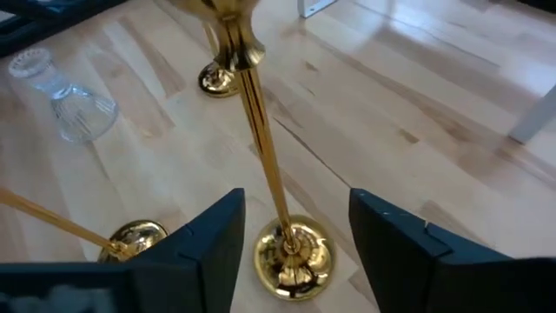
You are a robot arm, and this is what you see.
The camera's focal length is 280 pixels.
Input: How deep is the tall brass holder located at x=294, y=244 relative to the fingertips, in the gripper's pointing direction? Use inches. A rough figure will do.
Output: 3 inches
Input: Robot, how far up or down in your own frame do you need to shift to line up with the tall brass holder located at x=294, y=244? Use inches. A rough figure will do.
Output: 3 inches down
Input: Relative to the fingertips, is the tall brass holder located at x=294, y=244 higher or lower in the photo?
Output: lower
